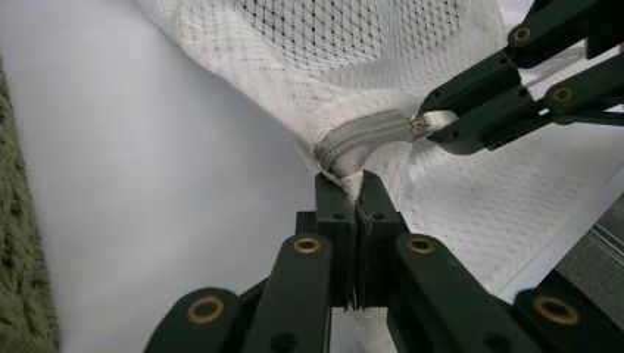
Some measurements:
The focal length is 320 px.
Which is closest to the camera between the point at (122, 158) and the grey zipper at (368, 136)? the grey zipper at (368, 136)
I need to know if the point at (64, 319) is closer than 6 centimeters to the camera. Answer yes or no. no
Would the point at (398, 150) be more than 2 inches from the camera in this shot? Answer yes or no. yes
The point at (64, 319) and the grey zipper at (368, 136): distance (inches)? 4.8 inches
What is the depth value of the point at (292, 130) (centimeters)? 10.2 centimeters
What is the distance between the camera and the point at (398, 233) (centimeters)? 7.6 centimeters
